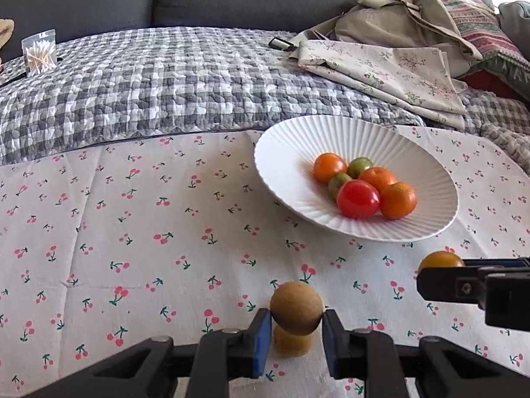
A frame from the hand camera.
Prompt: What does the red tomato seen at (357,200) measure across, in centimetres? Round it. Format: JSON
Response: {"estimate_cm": 4}

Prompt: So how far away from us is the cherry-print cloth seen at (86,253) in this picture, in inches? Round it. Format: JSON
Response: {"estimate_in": 10}

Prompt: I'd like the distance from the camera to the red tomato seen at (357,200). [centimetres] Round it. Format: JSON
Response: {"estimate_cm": 28}

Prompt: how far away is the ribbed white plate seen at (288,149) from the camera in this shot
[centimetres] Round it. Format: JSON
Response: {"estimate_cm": 34}

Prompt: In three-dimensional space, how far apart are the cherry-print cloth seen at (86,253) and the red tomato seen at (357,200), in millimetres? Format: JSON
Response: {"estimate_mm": 247}

